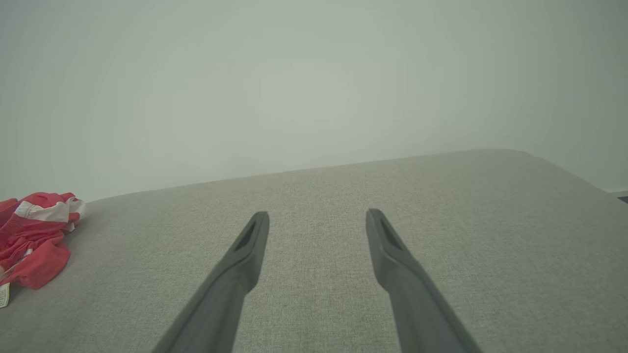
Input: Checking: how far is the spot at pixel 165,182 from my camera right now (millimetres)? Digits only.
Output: 771
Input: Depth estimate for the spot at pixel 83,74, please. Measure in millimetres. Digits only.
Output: 619
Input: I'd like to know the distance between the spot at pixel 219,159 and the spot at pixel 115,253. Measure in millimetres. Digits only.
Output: 428
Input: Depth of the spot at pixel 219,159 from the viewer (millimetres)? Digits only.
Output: 722
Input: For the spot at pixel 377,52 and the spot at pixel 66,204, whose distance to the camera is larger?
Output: spot at pixel 377,52
